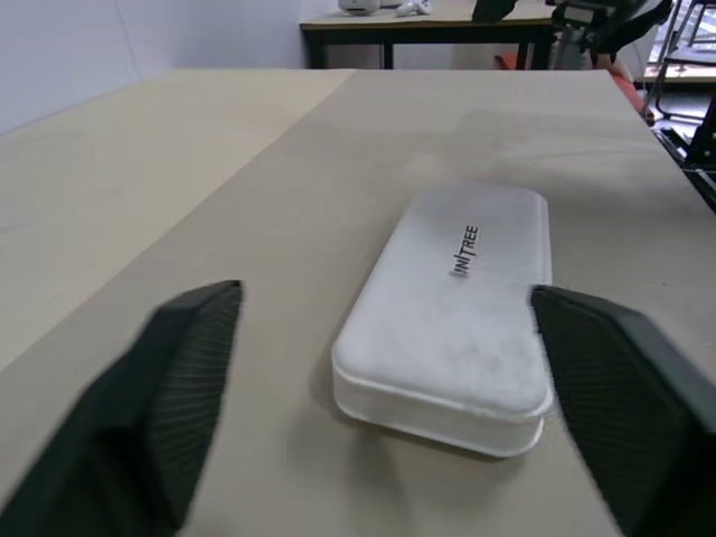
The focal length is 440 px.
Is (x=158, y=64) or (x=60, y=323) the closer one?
(x=60, y=323)

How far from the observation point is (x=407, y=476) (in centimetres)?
14.7

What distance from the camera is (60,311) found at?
23.7 cm

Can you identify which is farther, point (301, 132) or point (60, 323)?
point (301, 132)

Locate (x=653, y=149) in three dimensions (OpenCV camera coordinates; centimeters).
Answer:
(26.4, -10.7, 38.1)

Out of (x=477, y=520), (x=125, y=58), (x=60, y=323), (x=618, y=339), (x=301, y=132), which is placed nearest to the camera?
(x=618, y=339)

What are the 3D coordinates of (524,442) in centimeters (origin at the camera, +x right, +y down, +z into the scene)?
(5.6, 5.8, 14.5)

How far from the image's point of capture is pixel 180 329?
0.070 meters

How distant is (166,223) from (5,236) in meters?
0.119

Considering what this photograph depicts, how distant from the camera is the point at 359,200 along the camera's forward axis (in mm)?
327

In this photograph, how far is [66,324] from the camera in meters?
0.227

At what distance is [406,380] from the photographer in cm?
15.2

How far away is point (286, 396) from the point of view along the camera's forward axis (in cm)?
17.6

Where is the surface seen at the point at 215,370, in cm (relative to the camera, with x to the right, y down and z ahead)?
(-2.7, 1.9, 8.3)

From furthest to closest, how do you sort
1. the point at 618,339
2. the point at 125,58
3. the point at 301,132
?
the point at 125,58, the point at 301,132, the point at 618,339

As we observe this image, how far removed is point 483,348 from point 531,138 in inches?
12.75

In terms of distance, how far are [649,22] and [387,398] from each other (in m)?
0.377

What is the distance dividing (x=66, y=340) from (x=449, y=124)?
391 millimetres

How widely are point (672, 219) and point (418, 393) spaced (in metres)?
0.244

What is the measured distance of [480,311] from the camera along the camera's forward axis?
17.7 cm

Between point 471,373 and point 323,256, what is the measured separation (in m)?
0.135

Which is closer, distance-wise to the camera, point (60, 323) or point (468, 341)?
point (468, 341)

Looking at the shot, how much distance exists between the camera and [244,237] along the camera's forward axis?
29.2 centimetres
